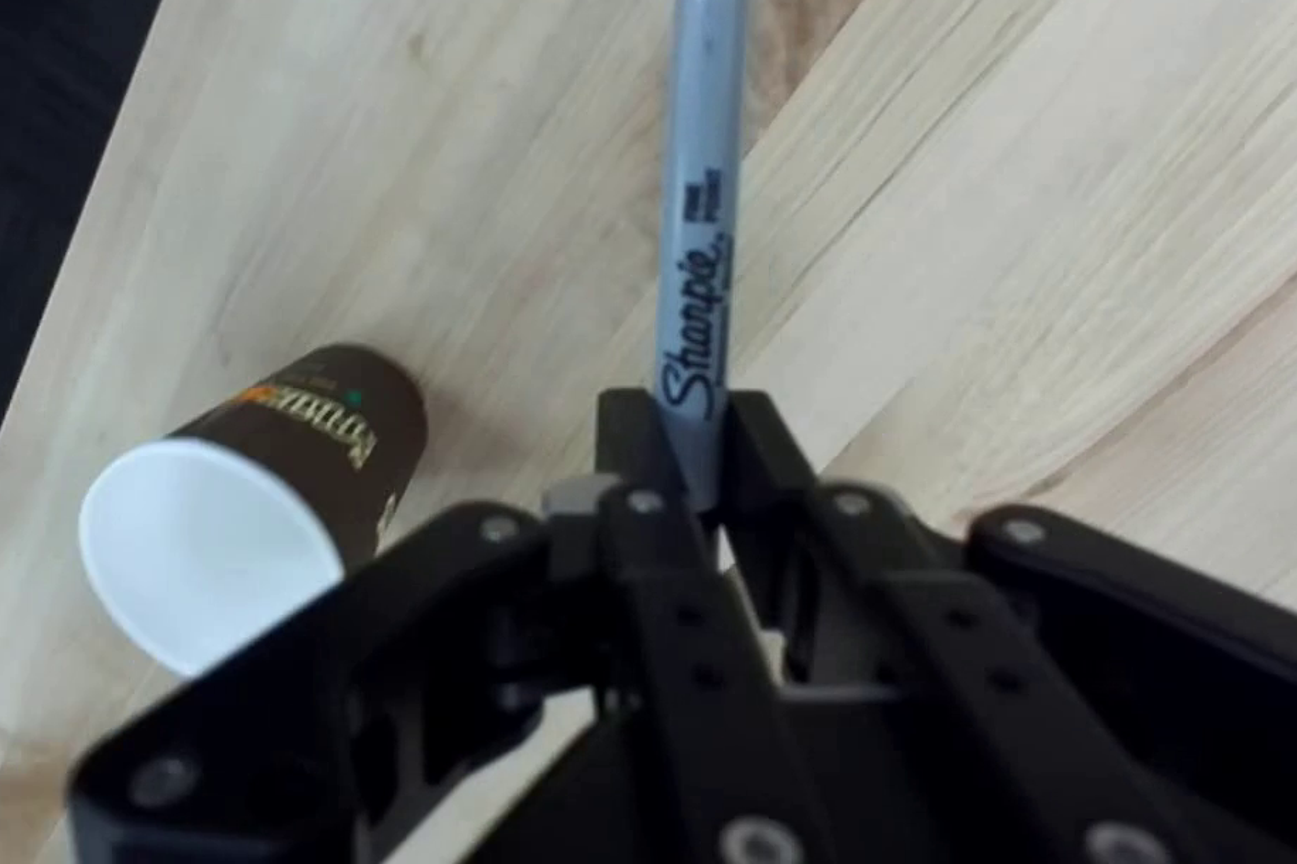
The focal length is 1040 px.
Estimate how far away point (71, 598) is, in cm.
50.2
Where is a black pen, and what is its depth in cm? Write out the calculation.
Location: (701, 184)
Edges: (661, 218), (734, 222)
Size in the image = √((734 - 661)² + (222 - 218)²) = 73 px
Actual size ≈ 1.1 cm
Distance = focal length · actual size / size in the image = 1040 · 1.1 / 73 = 15.7 cm
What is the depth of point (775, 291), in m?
0.338
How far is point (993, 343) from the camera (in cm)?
32.5
